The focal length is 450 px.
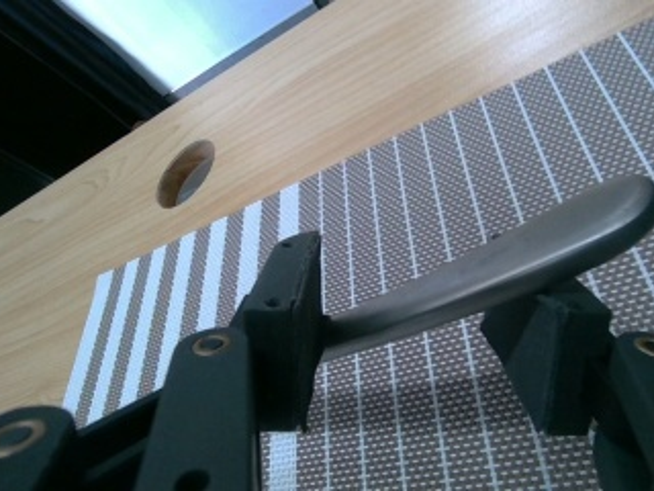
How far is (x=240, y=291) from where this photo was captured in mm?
201

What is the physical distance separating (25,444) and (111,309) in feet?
0.717

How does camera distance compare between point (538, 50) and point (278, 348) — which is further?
point (538, 50)

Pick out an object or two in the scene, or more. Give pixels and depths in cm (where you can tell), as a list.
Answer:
- striped placemat [587, 154]: 13.5 cm
- knife [507, 264]

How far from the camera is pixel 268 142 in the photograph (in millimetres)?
244

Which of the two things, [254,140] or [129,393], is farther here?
[254,140]

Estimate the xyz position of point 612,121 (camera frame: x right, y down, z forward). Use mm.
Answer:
(92, -40, 135)

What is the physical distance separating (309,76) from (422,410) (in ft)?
0.628

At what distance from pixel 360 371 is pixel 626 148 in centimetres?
11.0

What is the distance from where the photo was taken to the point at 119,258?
0.913 ft

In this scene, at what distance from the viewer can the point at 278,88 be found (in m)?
0.264

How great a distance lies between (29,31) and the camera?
5.236 feet

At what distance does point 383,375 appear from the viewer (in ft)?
0.467

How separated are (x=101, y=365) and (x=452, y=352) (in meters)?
0.188

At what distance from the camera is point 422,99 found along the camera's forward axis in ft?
0.623

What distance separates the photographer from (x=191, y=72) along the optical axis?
182.3 centimetres

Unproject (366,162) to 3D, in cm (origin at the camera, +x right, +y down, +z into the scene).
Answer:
(1.8, -3.6, 19.2)

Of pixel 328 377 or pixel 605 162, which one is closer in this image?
pixel 605 162
